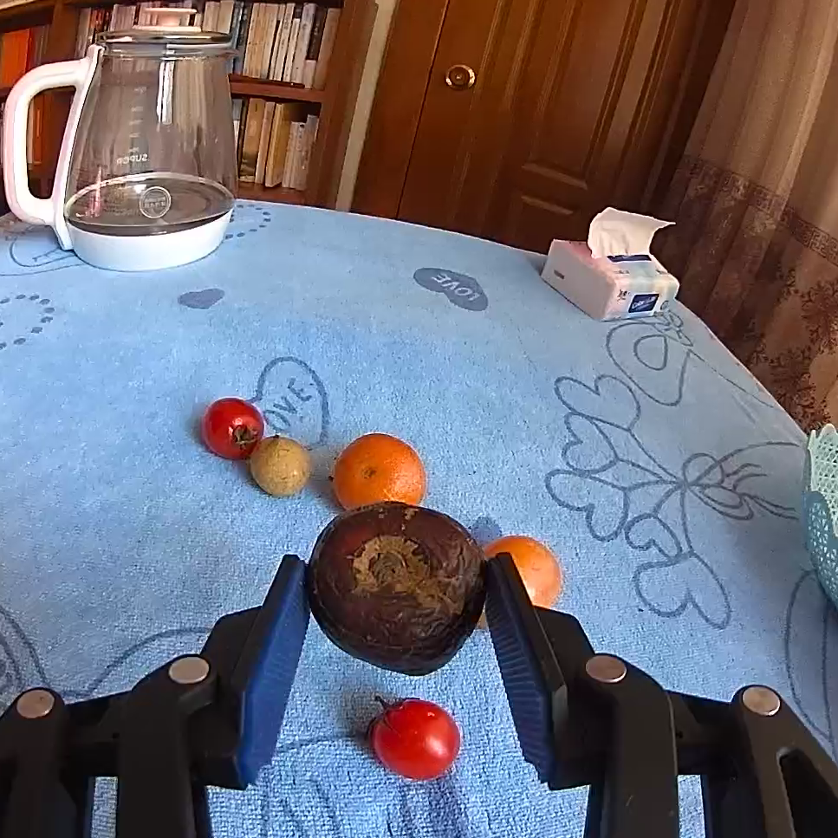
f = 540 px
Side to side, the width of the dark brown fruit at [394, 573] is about 38 mm.
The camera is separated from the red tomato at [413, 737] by 144 mm.
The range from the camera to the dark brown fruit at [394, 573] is 109 mm.
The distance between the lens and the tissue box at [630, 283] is 464 mm.
